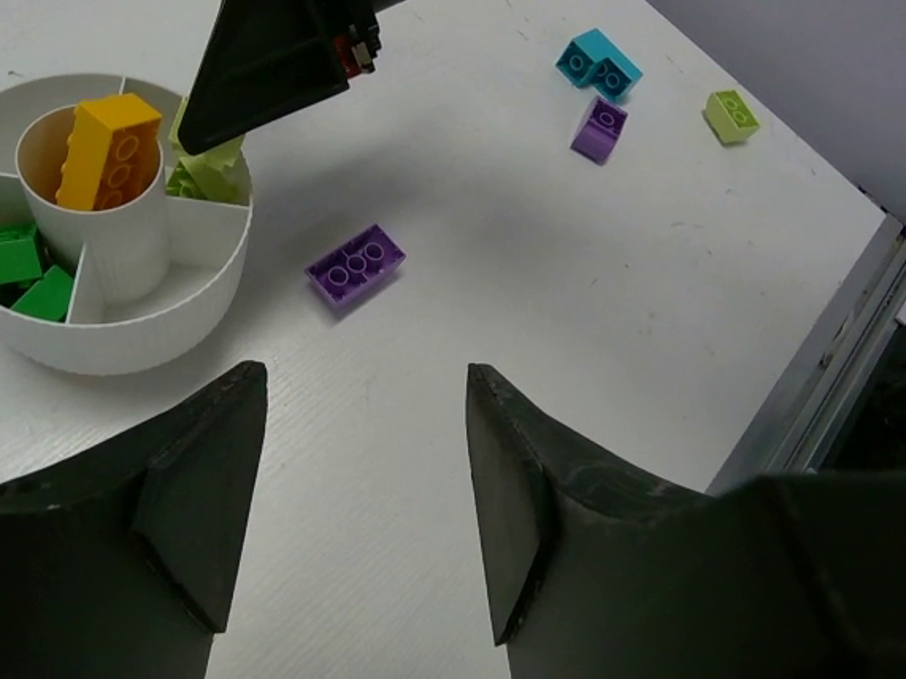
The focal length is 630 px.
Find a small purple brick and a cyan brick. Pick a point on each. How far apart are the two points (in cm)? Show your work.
Small purple brick: pixel (598, 129), depth ~ 53.1 cm
Cyan brick: pixel (598, 62), depth ~ 56.1 cm
Difference across the image ~ 7.0 cm
Depth difference = 56.1 - 53.1 = 3.0 cm
Distance = sqrt(difference across the image**2 + depth difference**2) = sqrt(7.0**2 + 3.0**2) = 7.6 cm
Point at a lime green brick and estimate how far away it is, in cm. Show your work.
Pixel: (730, 113)
Edge pixels: (714, 92), (745, 141)
Span in the image = sqrt((745 - 714)**2 + (141 - 92)**2) = 58 px
Physical span ~ 5.7 cm
Distance = focal length * physical span / span in the image = 630 * 5.7 / 58 = 61.9 cm
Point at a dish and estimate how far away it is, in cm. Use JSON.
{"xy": [129, 354], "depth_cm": 31.2}
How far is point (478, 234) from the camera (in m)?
0.47
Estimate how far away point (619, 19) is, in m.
0.65
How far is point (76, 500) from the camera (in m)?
0.07
